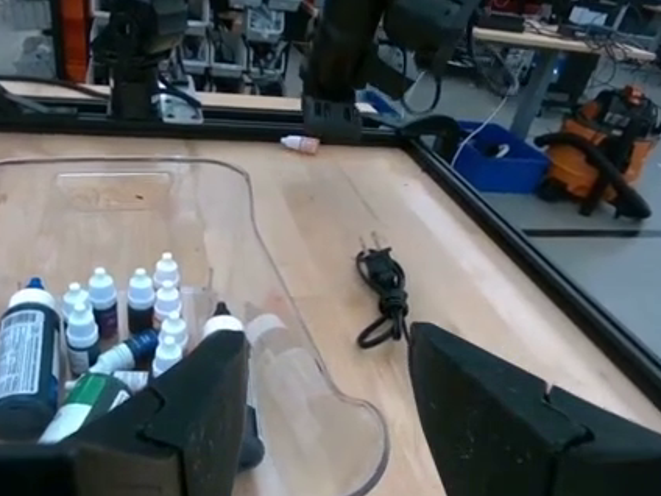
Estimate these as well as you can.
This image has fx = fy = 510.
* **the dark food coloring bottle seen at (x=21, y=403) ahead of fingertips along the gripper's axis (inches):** 4.5
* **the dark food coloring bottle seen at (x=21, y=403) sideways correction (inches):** 5.5 left
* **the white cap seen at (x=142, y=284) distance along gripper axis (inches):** 7.7
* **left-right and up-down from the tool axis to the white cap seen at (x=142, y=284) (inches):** 3.9 left; 2.8 down
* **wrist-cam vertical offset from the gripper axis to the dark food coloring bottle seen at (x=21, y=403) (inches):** 3.9 down
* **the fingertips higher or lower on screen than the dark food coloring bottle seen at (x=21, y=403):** higher
